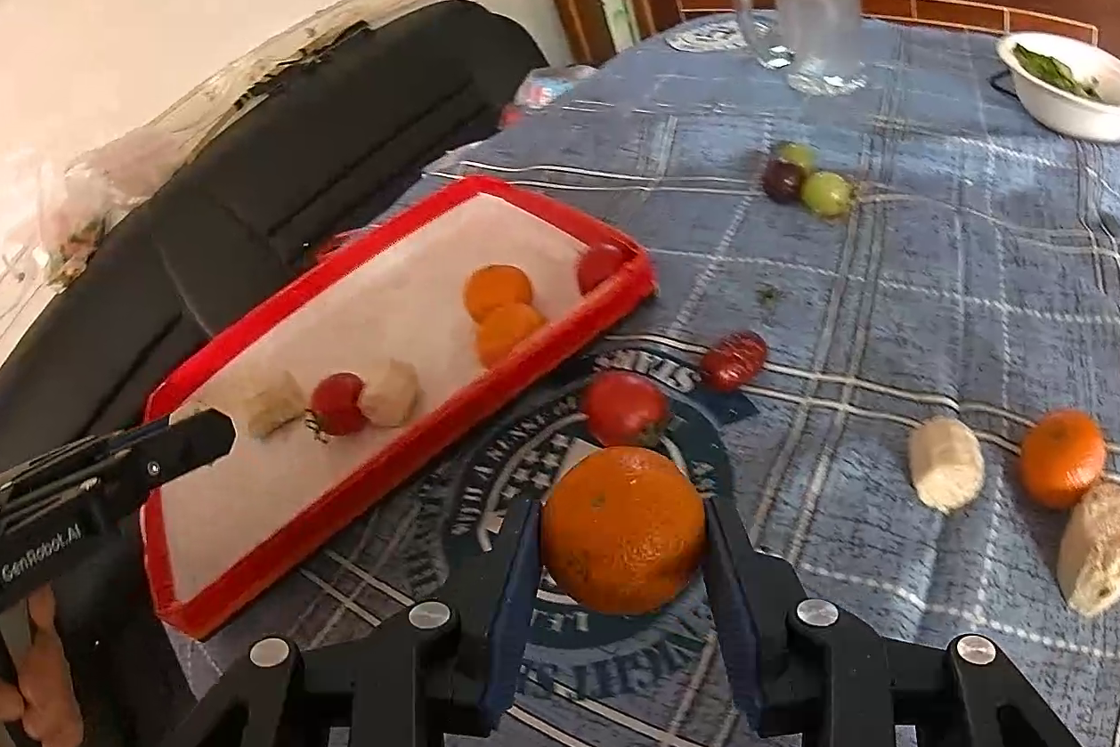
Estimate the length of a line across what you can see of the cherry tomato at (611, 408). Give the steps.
Physical span ≈ 3.4 cm
Opposite edges: (581, 408), (668, 408)
Apparent span = 668 - 581 = 87 px
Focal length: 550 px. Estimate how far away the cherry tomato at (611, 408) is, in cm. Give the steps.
Depth = focal length · physical span / apparent span = 550 · 3.4 / 87 = 21.5 cm
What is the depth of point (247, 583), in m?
0.181
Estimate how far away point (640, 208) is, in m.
0.345
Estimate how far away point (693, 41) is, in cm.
57.1
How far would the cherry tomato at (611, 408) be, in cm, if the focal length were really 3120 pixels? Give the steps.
Depth = focal length · physical span / apparent span = 3120 · 3.4 / 87 = 121.9 cm
